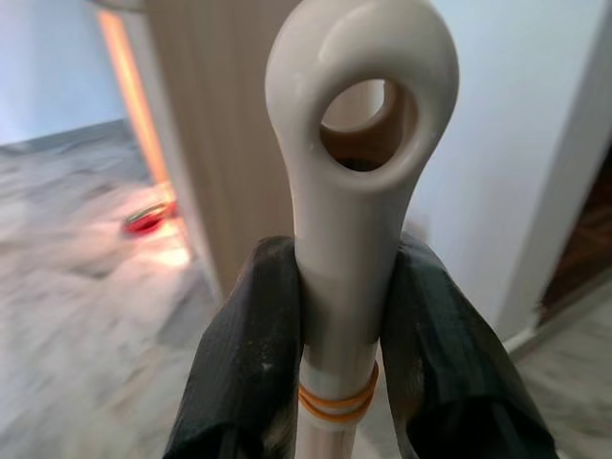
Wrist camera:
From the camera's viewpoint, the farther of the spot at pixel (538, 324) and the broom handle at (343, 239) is the spot at pixel (538, 324).
